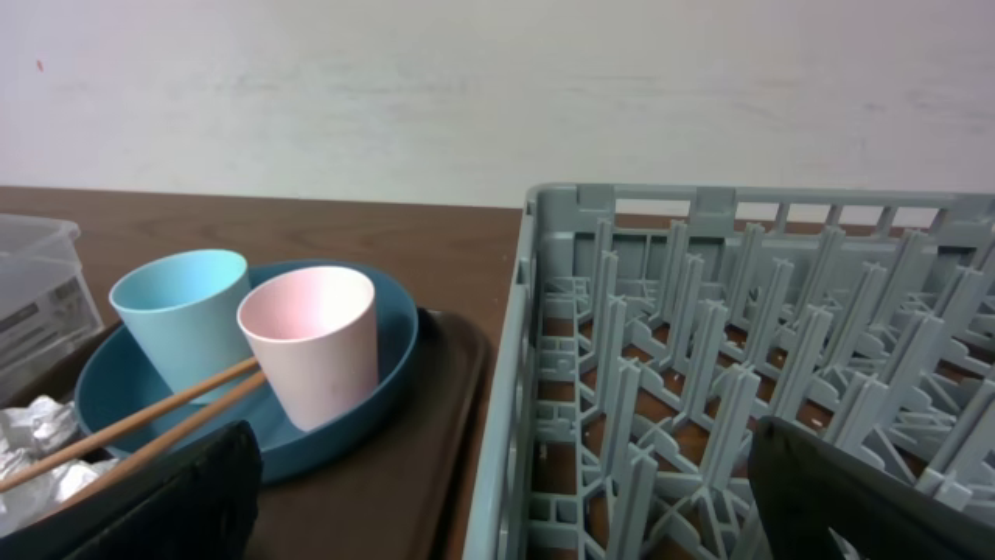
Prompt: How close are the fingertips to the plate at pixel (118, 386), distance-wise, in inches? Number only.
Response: 12.4

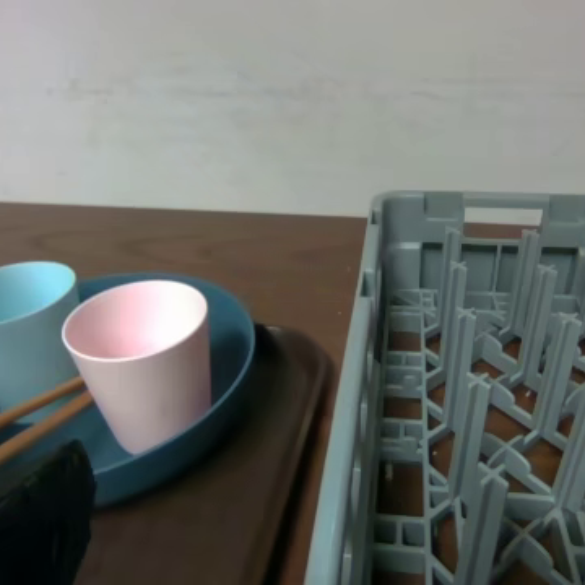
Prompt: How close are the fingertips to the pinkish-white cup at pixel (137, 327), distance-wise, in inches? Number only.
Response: 9.7

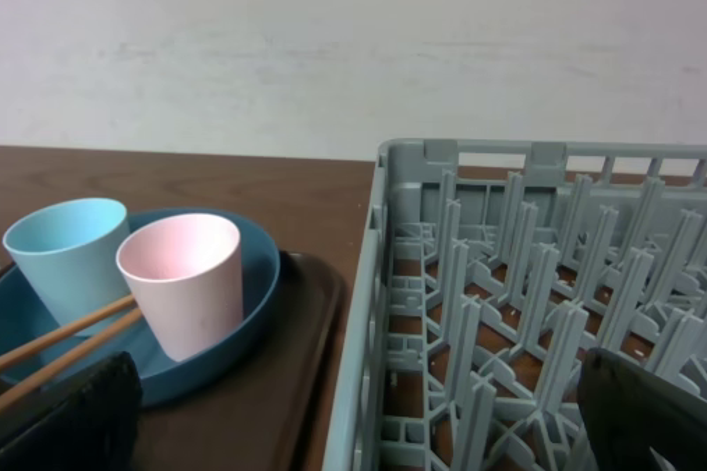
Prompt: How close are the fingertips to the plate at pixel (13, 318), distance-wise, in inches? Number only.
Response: 12.4

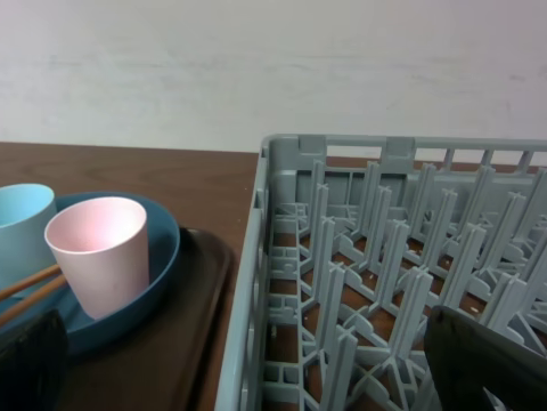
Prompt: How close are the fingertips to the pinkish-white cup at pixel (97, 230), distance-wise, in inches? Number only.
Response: 9.7

